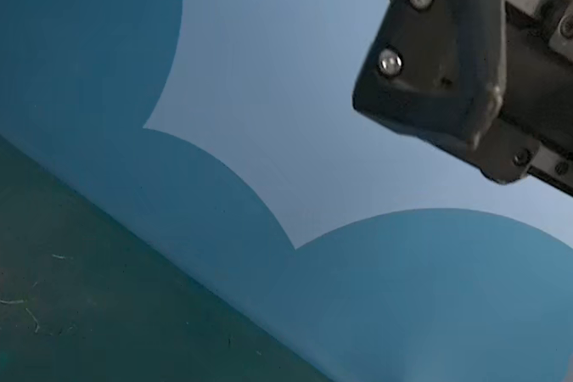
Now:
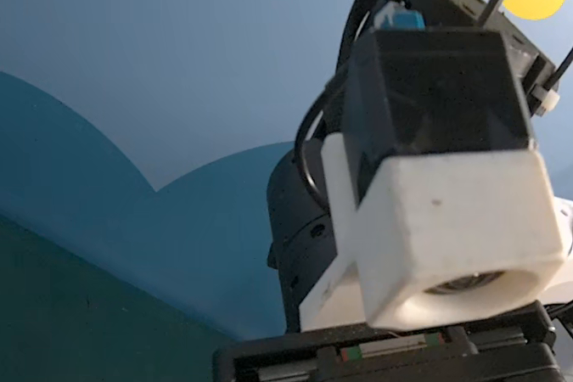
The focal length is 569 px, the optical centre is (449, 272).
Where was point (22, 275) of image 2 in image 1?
[180, 314]
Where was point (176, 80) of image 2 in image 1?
[324, 150]
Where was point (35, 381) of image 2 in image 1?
out of view
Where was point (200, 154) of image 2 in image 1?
[337, 216]
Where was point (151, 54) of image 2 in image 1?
[306, 127]
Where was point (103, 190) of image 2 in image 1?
[251, 245]
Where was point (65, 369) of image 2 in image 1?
out of view
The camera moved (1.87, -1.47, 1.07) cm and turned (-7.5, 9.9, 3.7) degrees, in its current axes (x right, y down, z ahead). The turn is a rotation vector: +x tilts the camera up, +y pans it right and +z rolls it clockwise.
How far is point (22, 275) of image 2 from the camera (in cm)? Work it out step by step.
Same point in image 1: (180, 314)
Lens distortion: small
Without the rotation = (180, 314) rotated by (7.5, -9.9, -3.7) degrees = (50, 262)
Disparity in x = 50 - 22 = 28 px
Pixels from centre = 50 - 449 = -399 px
Depth = (focal length * move right - pixels from centre * move ahead) / disparity = (569 * 1.87 - (-399) * 1.07) / 28 = (1064.03 - (-426.93)) / 28 = 1490.96 / 28 = 53.2 cm
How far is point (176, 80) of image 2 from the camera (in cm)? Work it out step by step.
Same point in image 1: (324, 150)
Lens distortion: small, but non-square pixels can throw off triangulation
Depth by eye ~ 58.6 cm
